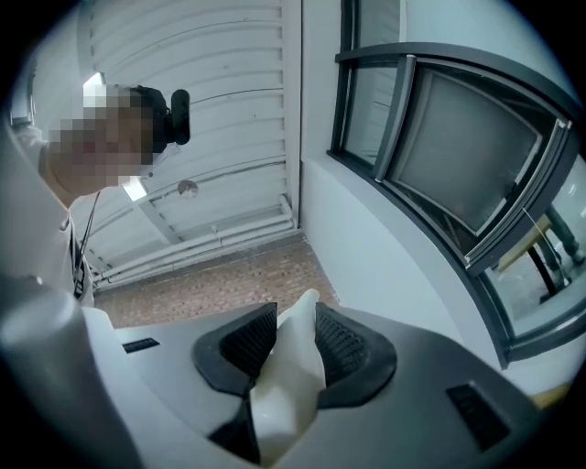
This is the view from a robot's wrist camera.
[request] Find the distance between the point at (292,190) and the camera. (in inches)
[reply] 64.1 in
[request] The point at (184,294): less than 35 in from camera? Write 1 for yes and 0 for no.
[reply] 0
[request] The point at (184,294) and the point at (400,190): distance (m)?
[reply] 2.512 m
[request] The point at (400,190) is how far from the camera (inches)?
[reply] 29.6 in
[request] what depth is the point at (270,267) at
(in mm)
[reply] 1772 mm
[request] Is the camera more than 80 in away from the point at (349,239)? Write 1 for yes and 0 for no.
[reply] 0
